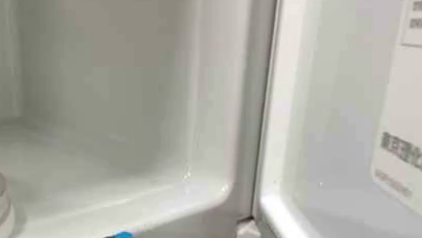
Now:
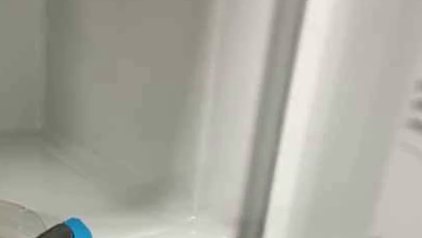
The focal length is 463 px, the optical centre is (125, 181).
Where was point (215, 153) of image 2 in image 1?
[205, 110]
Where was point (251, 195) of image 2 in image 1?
[242, 145]
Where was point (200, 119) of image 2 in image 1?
[187, 80]
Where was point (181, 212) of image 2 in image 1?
[175, 173]
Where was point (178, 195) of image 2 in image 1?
[170, 157]
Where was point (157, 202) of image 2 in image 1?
[150, 167]
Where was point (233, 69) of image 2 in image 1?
[216, 28]
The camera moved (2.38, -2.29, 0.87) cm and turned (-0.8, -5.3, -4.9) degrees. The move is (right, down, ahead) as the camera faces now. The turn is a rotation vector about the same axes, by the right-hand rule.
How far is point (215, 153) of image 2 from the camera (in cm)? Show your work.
Match in image 1: (205, 110)
Lens distortion: small
Without the rotation = (205, 110) rotated by (0.8, 5.3, 4.9) degrees = (256, 111)
Disparity in y = 111 - 153 = -42 px
Pixels from centre = 111 - 181 = -70 px
Depth = (focal length · move down - pixels from centre · move ahead) / disparity = (463 · (-2.29) - (-70) · 0.87) / (-42) = (-1060.27 - (-60.9)) / (-42) = -999.37 / (-42) = 23.8 cm
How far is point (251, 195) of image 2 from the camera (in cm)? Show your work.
Match in image 1: (242, 145)
Lens distortion: small
Without the rotation = (242, 145) rotated by (0.8, 5.3, 4.9) degrees = (292, 150)
Disparity in y = 150 - 195 = -45 px
Pixels from centre = 150 - 181 = -31 px
Depth = (focal length · move down - pixels from centre · move ahead) / disparity = (463 · (-2.29) - (-31) · 0.87) / (-45) = (-1060.27 - (-26.97)) / (-45) = -1033.3 / (-45) = 23.0 cm
